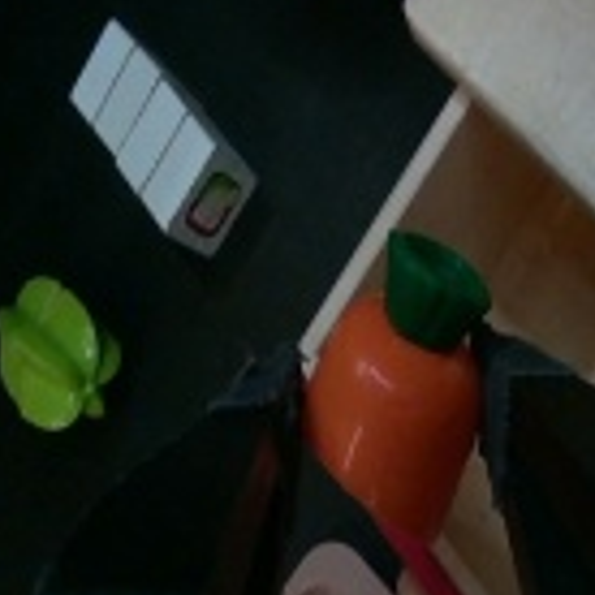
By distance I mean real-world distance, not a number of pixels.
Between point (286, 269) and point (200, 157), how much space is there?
0.171 ft

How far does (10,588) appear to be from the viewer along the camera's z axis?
355mm

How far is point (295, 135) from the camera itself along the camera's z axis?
315 millimetres

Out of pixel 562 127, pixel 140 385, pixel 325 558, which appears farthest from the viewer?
pixel 140 385

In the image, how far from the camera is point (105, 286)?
1.170 ft

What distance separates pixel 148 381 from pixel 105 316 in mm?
40

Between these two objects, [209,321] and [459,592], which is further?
[209,321]

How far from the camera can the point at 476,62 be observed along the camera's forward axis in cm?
16.9

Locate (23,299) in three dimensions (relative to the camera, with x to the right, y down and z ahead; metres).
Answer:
(-0.133, 0.001, 0.340)

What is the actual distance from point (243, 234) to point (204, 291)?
1.08 inches

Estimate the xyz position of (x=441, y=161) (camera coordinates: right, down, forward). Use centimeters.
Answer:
(4.0, -2.8, 18.6)

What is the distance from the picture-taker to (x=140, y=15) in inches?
14.87

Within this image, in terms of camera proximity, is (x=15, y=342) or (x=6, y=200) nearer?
(x=15, y=342)

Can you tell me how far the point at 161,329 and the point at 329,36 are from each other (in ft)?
0.432

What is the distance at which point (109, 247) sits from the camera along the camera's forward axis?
14.18 inches

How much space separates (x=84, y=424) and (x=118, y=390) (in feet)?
0.081

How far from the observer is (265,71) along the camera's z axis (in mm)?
330

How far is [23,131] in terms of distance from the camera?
0.409m

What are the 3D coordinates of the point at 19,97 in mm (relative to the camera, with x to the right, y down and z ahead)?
(-165, -90, 416)

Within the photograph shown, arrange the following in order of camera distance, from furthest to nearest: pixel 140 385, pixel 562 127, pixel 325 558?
pixel 140 385 > pixel 325 558 > pixel 562 127

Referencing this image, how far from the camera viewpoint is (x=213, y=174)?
0.301m

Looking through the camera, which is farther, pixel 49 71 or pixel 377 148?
pixel 49 71

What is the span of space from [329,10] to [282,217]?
0.077 metres
